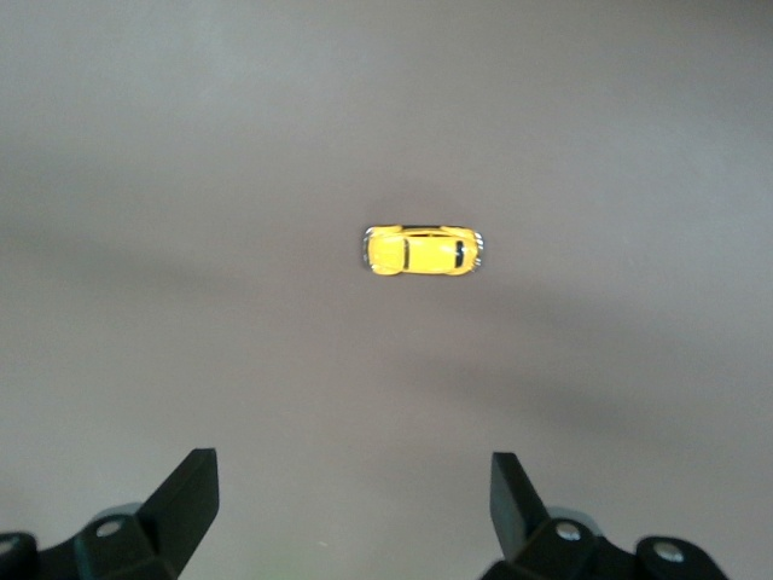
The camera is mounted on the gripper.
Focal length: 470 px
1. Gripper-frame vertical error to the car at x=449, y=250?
6.6 cm up
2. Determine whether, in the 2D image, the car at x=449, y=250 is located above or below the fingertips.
above
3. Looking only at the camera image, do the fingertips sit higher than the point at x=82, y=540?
yes
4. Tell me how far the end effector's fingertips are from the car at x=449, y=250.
29.4 cm
